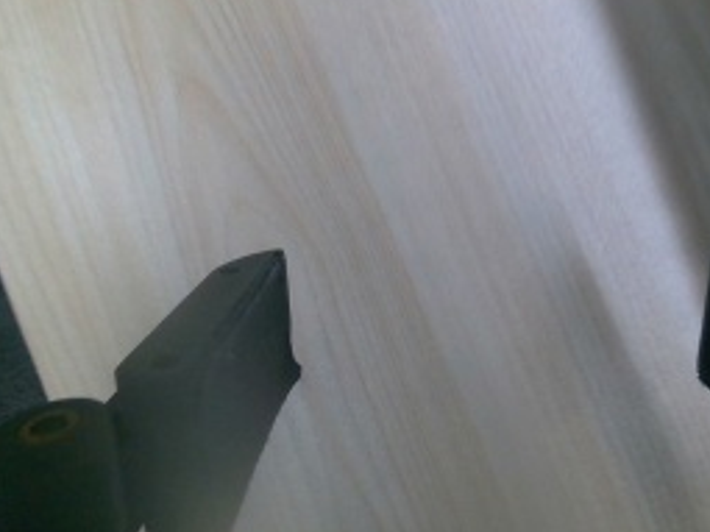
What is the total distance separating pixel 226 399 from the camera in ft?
0.258

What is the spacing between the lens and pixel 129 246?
0.589 ft

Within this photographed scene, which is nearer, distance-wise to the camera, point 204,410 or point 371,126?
point 204,410

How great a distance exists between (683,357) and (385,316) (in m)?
0.077

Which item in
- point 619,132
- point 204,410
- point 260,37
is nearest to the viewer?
point 204,410

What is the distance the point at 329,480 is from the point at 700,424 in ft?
0.322

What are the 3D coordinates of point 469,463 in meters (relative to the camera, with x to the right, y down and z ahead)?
(0.030, 0.052, 0.158)

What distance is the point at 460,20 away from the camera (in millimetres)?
155

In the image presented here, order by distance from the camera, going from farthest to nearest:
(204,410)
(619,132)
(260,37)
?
1. (260,37)
2. (619,132)
3. (204,410)

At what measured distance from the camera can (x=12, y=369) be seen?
0.298 m

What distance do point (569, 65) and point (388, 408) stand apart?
0.333 feet

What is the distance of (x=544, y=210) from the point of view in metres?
0.151

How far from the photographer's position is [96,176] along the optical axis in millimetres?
181

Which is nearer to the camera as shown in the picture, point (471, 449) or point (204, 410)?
point (204, 410)

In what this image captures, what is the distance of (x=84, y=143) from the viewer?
0.595 feet

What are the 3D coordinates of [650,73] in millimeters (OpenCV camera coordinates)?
(75, -49, 143)

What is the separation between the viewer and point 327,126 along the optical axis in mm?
165

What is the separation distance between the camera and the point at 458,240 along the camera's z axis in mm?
157

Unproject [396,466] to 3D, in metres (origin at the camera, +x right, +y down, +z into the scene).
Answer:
(0.012, 0.054, 0.163)

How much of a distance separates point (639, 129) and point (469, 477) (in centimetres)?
10.1

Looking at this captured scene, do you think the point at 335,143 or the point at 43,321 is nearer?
the point at 335,143

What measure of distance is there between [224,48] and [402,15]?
0.050m

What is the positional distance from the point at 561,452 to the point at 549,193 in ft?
0.221
